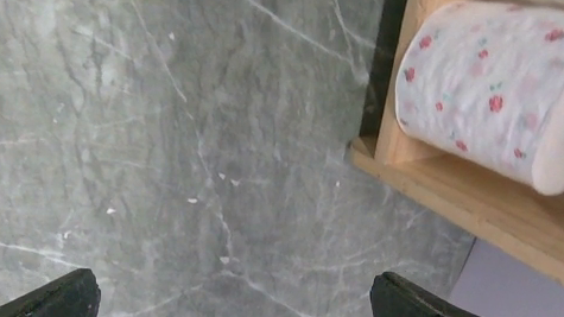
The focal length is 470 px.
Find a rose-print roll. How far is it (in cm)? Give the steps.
Pixel: (508, 87)
Edge pixels: (502, 174), (519, 5)
Size in the image = sqrt((519 - 502)**2 + (174 - 5)**2) = 170 px
Real size ~ 10.4 cm
Depth = focal length * real size / size in the image = 470 * 10.4 / 170 = 28.8 cm
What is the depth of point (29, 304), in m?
0.107
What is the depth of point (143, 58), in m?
0.313
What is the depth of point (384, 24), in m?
0.397
